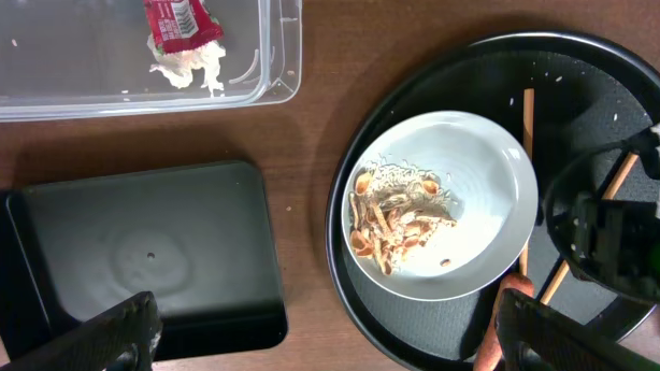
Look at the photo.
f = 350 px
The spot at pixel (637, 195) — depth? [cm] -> approximately 34.9 centimetres
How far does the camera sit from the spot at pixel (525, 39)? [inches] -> approximately 11.8 inches
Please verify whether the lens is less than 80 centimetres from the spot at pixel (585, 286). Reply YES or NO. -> YES
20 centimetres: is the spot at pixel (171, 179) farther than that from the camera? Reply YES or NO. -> YES
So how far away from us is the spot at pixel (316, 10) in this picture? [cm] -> approximately 30.7 centimetres
